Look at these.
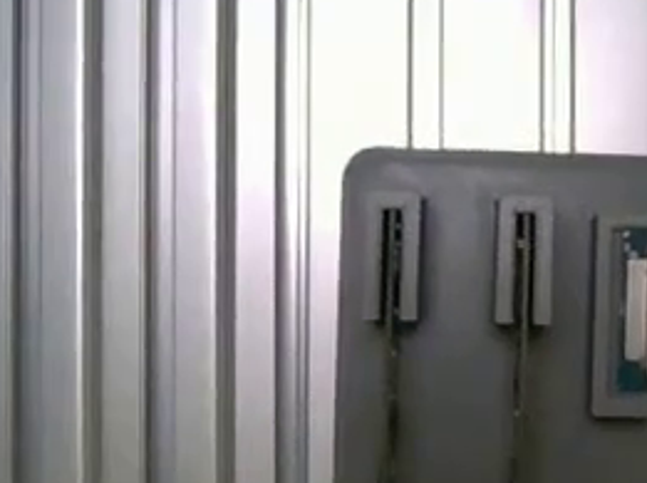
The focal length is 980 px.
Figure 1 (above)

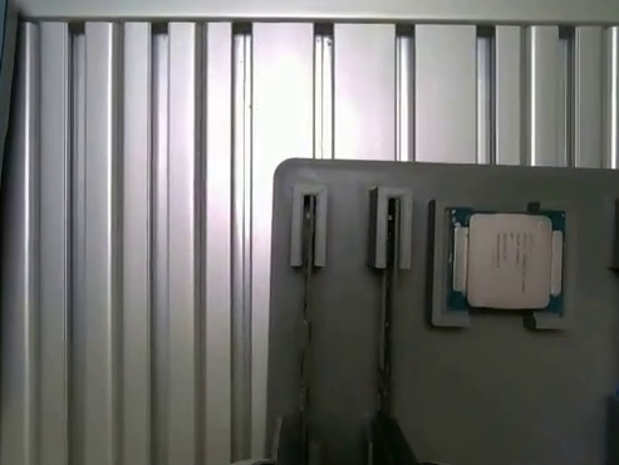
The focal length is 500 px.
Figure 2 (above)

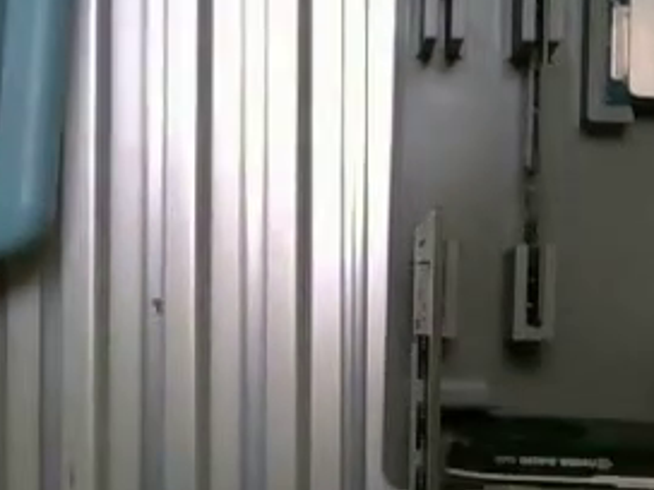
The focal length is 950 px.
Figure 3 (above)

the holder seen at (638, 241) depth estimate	371 millimeters
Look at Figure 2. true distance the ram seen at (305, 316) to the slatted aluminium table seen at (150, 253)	82 millimeters
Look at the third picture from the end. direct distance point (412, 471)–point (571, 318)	64 millimeters
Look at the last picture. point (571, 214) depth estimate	372 millimeters
